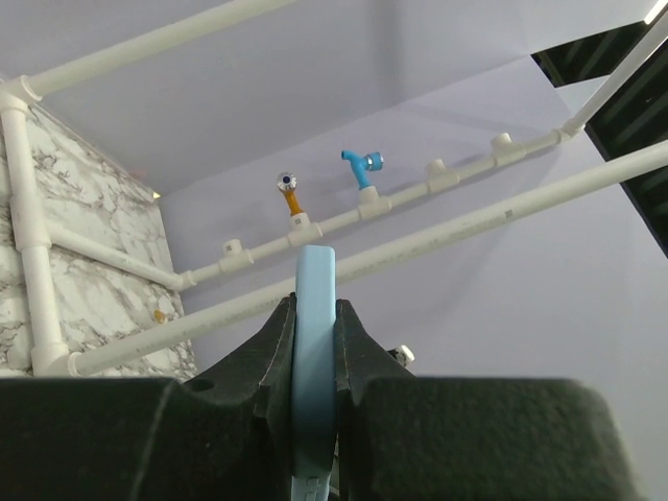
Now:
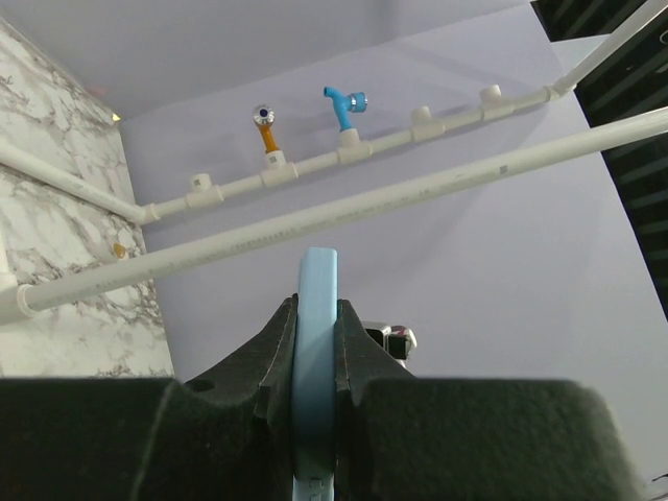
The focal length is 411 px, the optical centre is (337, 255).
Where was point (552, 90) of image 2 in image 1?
[562, 132]
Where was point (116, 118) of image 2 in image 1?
[156, 196]
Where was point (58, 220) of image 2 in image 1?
[105, 292]
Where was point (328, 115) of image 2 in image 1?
[347, 175]
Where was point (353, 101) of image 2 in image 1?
[369, 161]
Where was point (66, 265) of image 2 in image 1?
[111, 333]
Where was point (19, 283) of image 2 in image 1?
[70, 351]
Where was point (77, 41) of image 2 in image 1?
[122, 134]
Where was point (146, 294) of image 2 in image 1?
[185, 357]
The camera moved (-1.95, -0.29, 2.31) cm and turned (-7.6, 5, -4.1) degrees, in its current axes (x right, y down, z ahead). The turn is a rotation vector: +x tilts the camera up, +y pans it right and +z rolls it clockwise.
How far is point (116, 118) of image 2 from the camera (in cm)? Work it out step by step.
In image 1: (156, 196)
Lens distortion: small
Corrected for the turn = (156, 196) rotated by (7.6, -5, 4.1) degrees = (112, 120)
Disparity in x = 112 − 116 = -4 px, too small to triangulate
Estimated depth ≈ 84.3 cm
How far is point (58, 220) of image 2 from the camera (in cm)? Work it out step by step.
In image 1: (105, 292)
Lens distortion: small
Corrected for the turn = (105, 292) rotated by (7.6, -5, 4.1) degrees = (55, 219)
Disparity in x = 55 − 58 = -3 px, too small to triangulate
Estimated depth ≈ 55.3 cm
